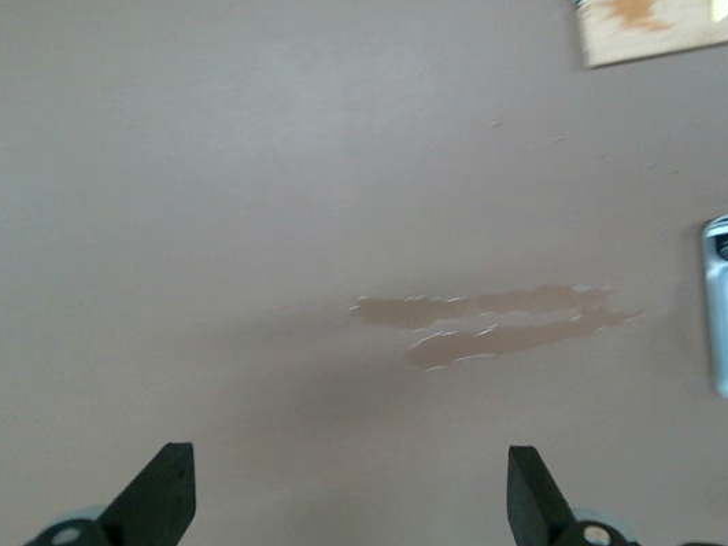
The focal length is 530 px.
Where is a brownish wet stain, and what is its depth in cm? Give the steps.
Pixel: (634, 3)
Endpoints: (621, 21), (655, 1)
Apparent size = √((655 − 621)² + (21 − 1)²) = 39 px
True size ≈ 3.9 cm
Distance = focal length × true size / apparent size = 530 × 3.9 / 39 = 53.0 cm
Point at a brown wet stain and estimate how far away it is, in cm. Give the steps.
Pixel: (414, 312)
Endpoints: (353, 315), (604, 298)
Apparent size = √((604 − 353)² + (315 − 298)²) = 252 px
True size ≈ 27.6 cm
Distance = focal length × true size / apparent size = 530 × 27.6 / 252 = 58.0 cm
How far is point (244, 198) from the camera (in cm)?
54.3
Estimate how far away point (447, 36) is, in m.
0.533
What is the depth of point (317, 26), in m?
0.524
